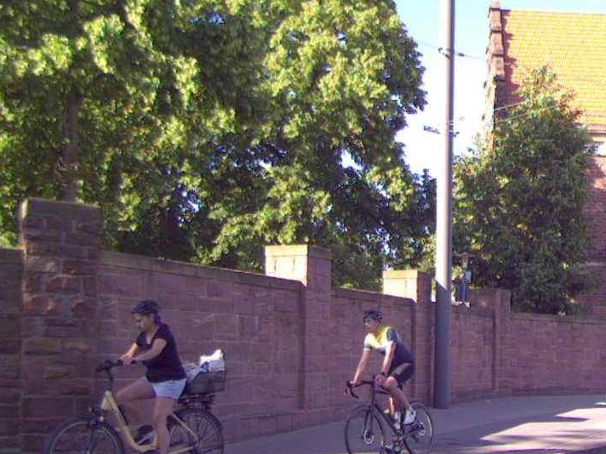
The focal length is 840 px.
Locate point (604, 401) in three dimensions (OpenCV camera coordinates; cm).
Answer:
(677, 373, 1784)

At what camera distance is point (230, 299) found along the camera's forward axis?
1173cm

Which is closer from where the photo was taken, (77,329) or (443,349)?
(77,329)

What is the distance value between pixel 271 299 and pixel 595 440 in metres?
5.21

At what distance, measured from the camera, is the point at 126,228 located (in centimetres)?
3776

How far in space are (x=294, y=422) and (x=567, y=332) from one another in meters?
12.1

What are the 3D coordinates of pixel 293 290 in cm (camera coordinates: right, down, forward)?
(-13, 93, 1296)

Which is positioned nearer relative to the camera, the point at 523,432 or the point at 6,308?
the point at 6,308

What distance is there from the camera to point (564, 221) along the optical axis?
25.7 m

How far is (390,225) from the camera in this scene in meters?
35.4

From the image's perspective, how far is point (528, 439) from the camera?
37.7ft

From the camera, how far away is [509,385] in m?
20.8

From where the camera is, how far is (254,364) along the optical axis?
12.1 m

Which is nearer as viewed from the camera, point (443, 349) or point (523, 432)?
point (523, 432)

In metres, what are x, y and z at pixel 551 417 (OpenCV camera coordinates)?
(4.40, 3.22, 14.22)

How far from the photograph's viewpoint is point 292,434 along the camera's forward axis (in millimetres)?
11360

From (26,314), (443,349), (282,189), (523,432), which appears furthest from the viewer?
(282,189)

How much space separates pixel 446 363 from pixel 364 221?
17.3 m

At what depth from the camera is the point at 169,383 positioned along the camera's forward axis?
8.70m

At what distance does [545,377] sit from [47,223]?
51.0ft

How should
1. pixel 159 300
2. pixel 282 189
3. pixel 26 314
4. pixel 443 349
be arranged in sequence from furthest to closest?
pixel 282 189
pixel 443 349
pixel 26 314
pixel 159 300

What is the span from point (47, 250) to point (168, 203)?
3062cm

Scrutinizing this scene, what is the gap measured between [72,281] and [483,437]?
5823 millimetres
